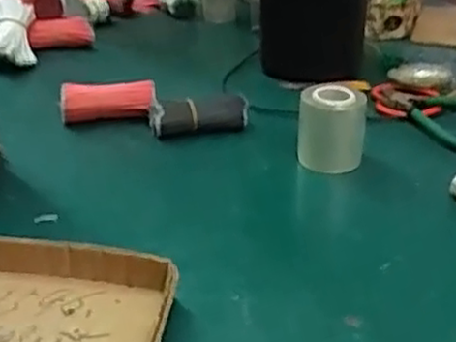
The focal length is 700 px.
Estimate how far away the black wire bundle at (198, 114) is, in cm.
68.3
